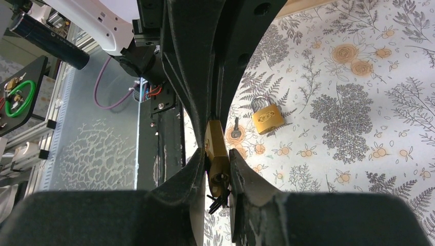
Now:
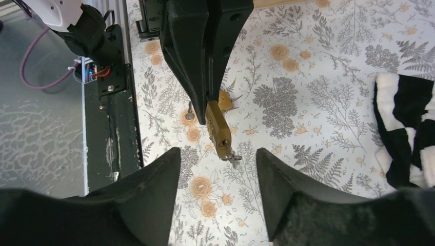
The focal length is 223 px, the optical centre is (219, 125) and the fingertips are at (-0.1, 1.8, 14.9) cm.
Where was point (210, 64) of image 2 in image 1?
[219, 76]
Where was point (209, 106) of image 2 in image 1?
[209, 127]
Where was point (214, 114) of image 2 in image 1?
[212, 137]
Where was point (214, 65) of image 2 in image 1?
[226, 77]
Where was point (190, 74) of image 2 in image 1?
[193, 87]
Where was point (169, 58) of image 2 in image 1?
[168, 68]
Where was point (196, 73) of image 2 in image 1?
[201, 86]
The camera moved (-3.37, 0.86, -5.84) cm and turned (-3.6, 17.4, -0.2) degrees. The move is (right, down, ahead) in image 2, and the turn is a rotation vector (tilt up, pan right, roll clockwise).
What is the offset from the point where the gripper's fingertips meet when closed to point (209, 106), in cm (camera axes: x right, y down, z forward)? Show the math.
Same point in image 1: (209, 127)
Lens distortion: small
Corrected for the turn = (209, 127) rotated by (3.6, -17.4, 0.2) degrees = (138, 112)
Parallax in x = 138 − 209 = -71 px
Pixels from centre = 138 − 219 = -81 px
Depth = (focal length × move right − pixels from centre × move ahead) ÷ parallax = (223 × (-3.37) − (-81) × (-5.84)) ÷ (-71) = (-751.51 − 473.04) ÷ (-71) = -1224.55 ÷ (-71) = 17.2 cm
Right of the camera = (x − centre x) × depth ÷ focal length = (209 − 219) × 17.2 ÷ 223 = -0.8 cm
Down from the camera = (y − centre y) × depth ÷ focal length = (106 − 125) × 17.2 ÷ 223 = -1.5 cm
From the fingertips = (right, down, depth) − fingertips = (-0.8, -1.5, 17.2) − (-0.1, 1.8, 14.9) = (-0.7, -3.3, 2.3) cm
Between the fingers? no
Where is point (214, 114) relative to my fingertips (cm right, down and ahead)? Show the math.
Same point in image 1: (212, 137)
Lens distortion: small
Corrected for the turn = (212, 137) rotated by (3.6, -17.4, 0.2) degrees = (141, 123)
Parallax in x = 141 − 214 = -73 px
Pixels from centre = 141 − 219 = -78 px
Depth = (focal length × move right − pixels from centre × move ahead) ÷ parallax = (223 × (-3.37) − (-78) × (-5.84)) ÷ (-73) = (-751.51 − 455.52) ÷ (-73) = -1207.03 ÷ (-73) = 16.5 cm
Right of the camera = (x − centre x) × depth ÷ focal length = (214 − 219) × 16.5 ÷ 223 = -0.4 cm
Down from the camera = (y − centre y) × depth ÷ focal length = (114 − 125) × 16.5 ÷ 223 = -0.8 cm
From the fingertips = (right, down, depth) − fingertips = (-0.4, -0.8, 16.5) − (-0.1, 1.8, 14.9) = (-0.3, -2.6, 1.6) cm
Between the fingers? no
